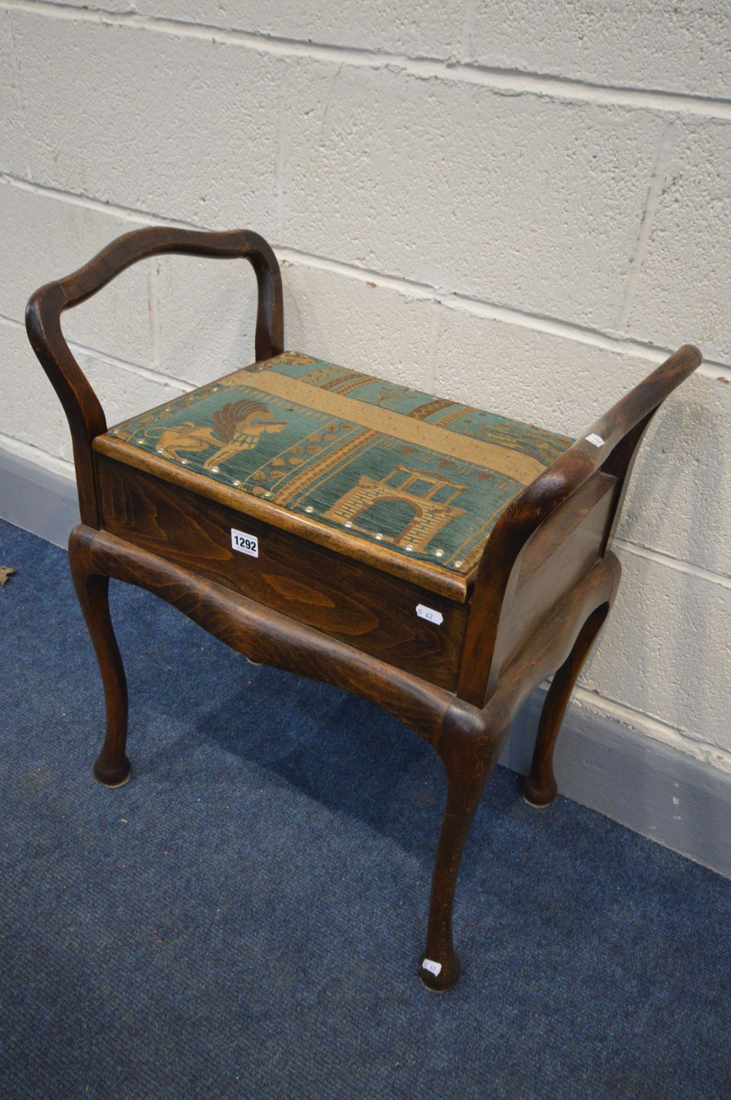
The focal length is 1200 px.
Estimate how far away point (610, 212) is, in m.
1.374
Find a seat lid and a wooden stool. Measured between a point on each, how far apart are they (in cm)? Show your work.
Seat lid: pixel (344, 461), depth: about 131.6 cm
Wooden stool: pixel (351, 535), depth: about 122.3 cm
Gap across the image: about 8.4 cm
Depth gap = 131.6 - 122.3 = 9.3 cm
Distance = sqrt(gap across the image^2 + depth gap^2) = sqrt(8.4^2 + 9.3^2) = 12.5 cm
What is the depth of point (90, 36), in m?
1.663
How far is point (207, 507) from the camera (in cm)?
131.9
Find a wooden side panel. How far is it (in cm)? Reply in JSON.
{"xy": [287, 573], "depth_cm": 130.0}
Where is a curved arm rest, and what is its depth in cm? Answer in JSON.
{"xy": [546, 500], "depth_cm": 106.4}
